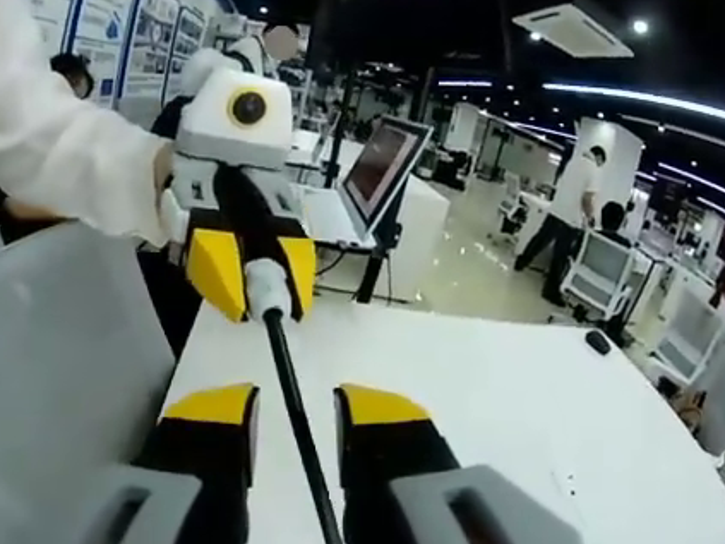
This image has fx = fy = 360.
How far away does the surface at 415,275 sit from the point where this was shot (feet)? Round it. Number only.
8
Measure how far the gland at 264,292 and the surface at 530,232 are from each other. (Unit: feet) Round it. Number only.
14
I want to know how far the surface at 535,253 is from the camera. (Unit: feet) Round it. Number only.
12
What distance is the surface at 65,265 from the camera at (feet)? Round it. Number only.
1
